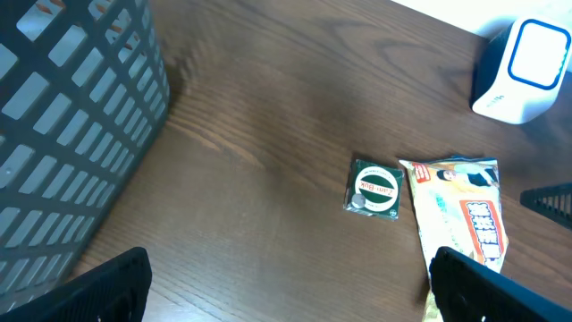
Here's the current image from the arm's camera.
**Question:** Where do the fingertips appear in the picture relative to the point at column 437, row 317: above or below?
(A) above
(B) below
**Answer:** (A) above

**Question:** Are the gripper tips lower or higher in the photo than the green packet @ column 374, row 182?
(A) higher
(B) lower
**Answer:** (B) lower

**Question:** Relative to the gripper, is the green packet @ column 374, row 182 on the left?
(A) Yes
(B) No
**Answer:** (B) No

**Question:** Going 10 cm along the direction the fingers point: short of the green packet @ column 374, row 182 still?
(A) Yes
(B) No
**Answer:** (A) Yes

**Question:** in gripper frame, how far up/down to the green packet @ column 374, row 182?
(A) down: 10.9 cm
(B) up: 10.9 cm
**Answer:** (A) down: 10.9 cm

